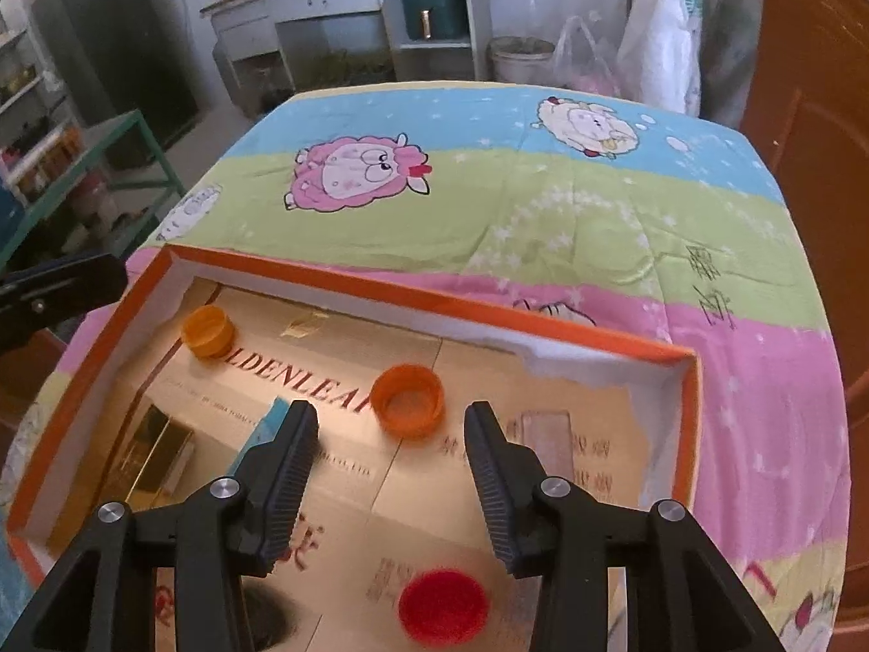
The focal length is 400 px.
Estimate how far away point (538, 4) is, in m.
1.256
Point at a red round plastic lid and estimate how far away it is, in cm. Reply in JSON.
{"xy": [442, 607], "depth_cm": 10.7}
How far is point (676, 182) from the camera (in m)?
0.231
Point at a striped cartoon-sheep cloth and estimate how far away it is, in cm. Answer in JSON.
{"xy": [563, 214], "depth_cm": 22.7}
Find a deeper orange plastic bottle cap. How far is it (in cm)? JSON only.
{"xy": [408, 399], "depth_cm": 16.8}
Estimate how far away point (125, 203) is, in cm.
156.6
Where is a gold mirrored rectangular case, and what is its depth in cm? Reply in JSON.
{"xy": [159, 457], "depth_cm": 15.7}
